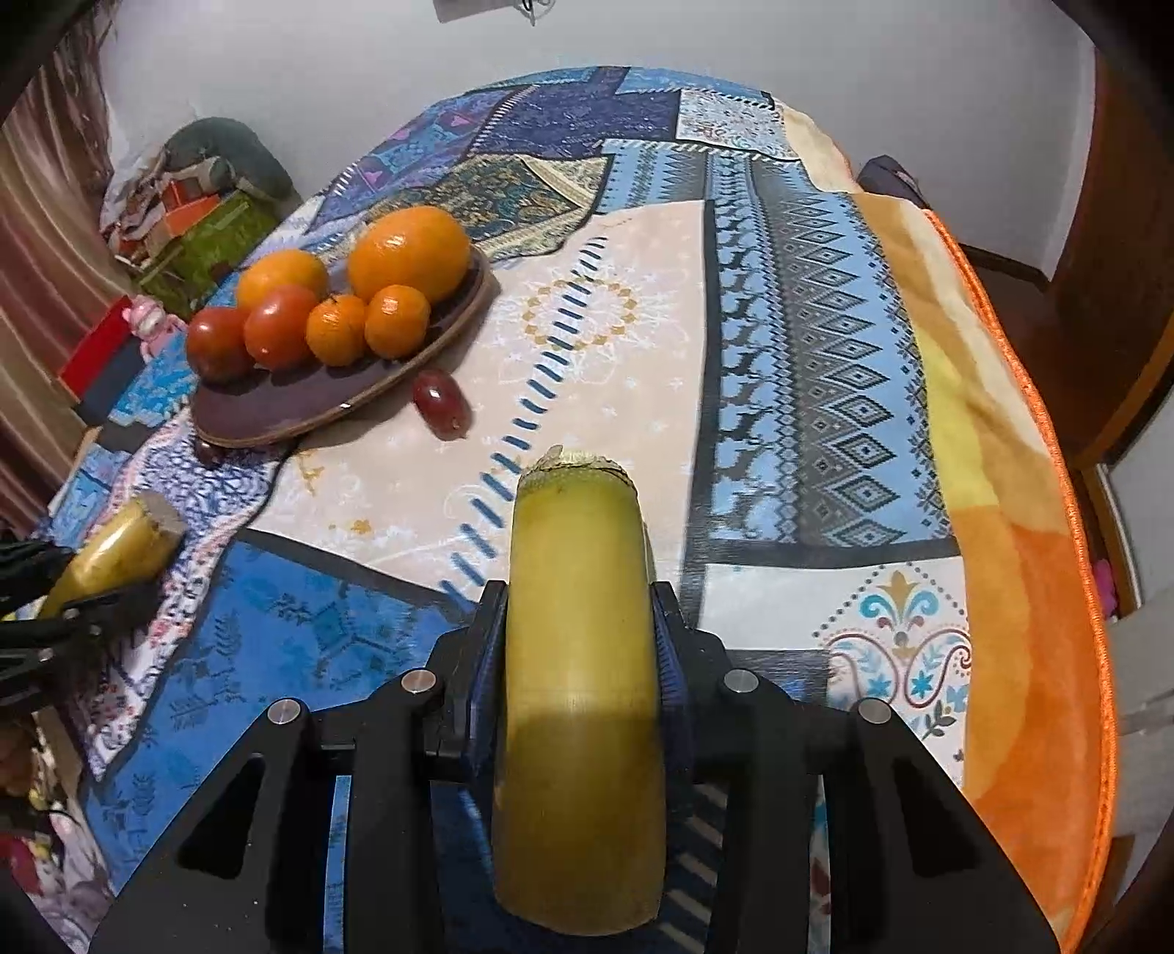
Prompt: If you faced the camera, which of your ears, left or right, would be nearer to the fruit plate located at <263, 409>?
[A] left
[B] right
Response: B

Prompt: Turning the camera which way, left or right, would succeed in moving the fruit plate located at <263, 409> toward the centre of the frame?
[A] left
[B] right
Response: A

